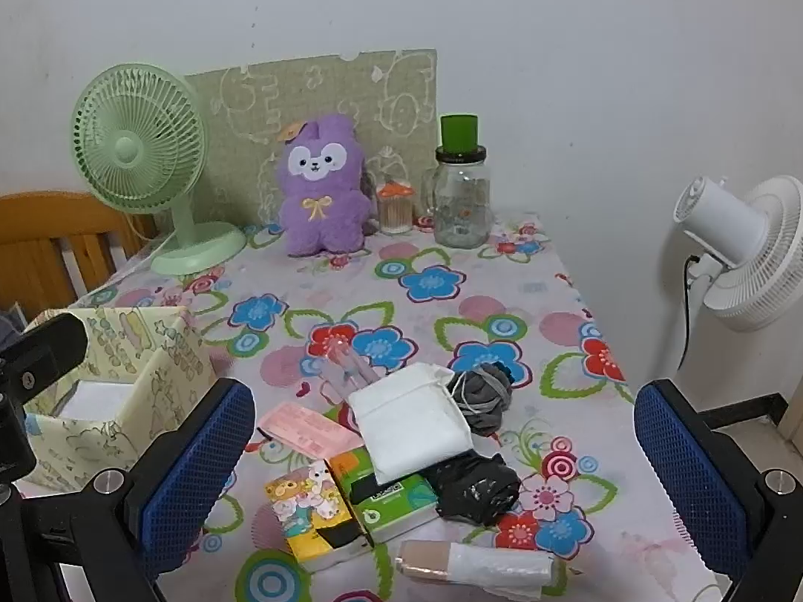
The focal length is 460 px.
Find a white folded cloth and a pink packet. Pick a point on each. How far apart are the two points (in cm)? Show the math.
White folded cloth: at (407, 424), depth: about 30.3 cm
Pink packet: at (306, 430), depth: about 34.5 cm
Gap in the image plane: about 9.1 cm
Depth gap = 34.5 - 30.3 = 4.2 cm
Distance = sqrt(gap in the image plane^2 + depth gap^2) = sqrt(9.1^2 + 4.2^2) = 10.0 cm
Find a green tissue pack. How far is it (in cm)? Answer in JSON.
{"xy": [391, 500], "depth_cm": 26.7}
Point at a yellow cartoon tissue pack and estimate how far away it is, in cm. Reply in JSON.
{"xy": [310, 517], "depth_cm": 25.4}
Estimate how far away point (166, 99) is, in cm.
48.4
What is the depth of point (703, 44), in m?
0.673
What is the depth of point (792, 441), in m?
1.007
